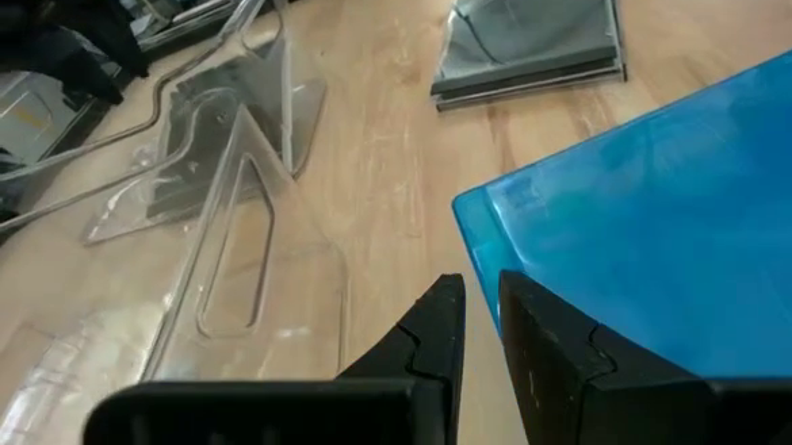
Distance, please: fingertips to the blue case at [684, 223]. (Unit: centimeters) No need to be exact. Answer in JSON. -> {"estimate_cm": 9}
